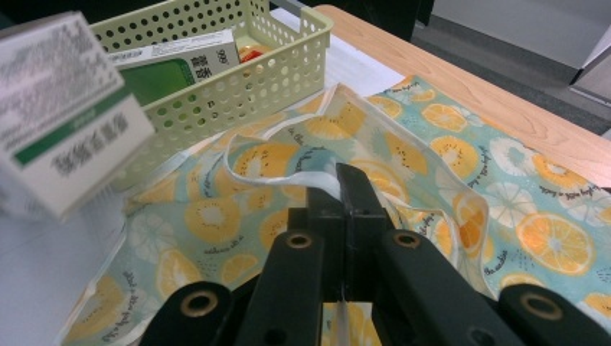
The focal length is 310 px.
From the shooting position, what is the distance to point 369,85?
413 millimetres

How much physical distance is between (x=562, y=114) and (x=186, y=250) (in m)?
1.52

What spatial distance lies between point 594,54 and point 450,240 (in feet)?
5.17

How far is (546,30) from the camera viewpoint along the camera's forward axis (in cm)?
131.7

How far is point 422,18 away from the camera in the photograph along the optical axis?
173.6 cm

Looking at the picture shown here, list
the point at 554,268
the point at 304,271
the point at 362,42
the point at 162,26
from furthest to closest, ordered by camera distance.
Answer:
the point at 362,42 → the point at 162,26 → the point at 554,268 → the point at 304,271

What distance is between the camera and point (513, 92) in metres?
1.34

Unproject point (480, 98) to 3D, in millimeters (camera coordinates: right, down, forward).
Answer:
(228, -96, 405)

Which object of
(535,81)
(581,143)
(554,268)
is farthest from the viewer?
(535,81)

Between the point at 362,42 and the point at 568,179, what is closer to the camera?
the point at 568,179

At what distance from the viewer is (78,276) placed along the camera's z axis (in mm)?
265

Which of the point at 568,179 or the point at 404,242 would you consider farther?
the point at 568,179

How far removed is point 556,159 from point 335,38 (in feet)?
1.11

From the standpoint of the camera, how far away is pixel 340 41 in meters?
0.49

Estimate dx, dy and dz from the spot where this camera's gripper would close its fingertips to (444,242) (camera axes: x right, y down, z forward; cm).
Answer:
(10.3, 5.0, 13.9)

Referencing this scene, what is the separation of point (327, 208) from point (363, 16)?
153.3cm

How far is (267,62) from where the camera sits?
32.1 cm

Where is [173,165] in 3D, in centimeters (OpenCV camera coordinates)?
(-13.7, -0.8, 32.7)

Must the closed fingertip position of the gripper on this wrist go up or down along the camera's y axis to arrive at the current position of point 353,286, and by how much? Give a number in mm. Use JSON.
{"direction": "down", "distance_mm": 23}

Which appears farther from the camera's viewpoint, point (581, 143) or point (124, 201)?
point (581, 143)

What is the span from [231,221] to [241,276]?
1.79 inches

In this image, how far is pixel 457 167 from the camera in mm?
293

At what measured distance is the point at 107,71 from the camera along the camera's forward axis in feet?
0.56

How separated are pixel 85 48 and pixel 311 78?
25.6 centimetres

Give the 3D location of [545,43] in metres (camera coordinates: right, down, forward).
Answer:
(1.040, -0.557, 1.345)

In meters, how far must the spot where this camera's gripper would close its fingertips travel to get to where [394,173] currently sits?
0.18

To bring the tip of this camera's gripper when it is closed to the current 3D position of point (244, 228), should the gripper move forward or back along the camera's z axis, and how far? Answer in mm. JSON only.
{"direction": "forward", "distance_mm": 152}
